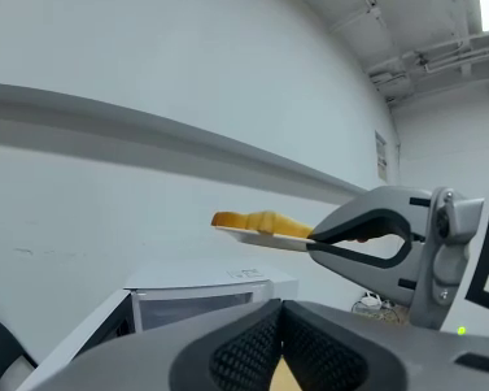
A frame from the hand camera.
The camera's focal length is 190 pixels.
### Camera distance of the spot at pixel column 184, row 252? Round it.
It's about 85 centimeters away.

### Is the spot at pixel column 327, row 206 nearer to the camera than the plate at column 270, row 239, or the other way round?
The plate at column 270, row 239 is in front.

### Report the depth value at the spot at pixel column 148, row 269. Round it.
That's 55 centimeters.

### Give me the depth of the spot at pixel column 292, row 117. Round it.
109 centimeters, roughly.

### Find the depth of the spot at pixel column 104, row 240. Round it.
About 68 centimeters from the camera.

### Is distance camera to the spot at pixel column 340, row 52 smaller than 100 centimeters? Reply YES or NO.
NO

